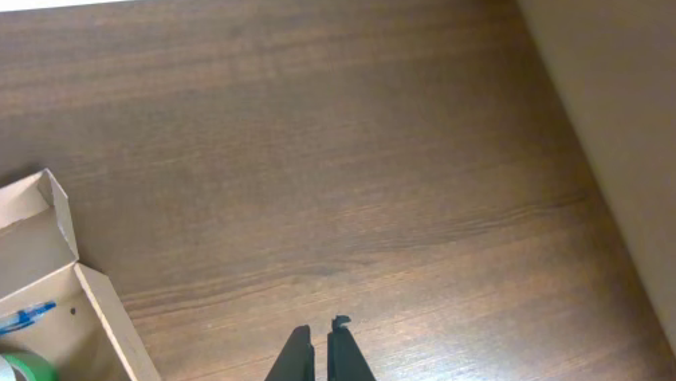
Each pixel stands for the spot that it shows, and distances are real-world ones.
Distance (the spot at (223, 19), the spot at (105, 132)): 23 cm
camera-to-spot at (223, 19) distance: 61 cm
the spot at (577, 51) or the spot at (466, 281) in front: the spot at (466, 281)
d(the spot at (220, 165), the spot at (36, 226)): 21 cm
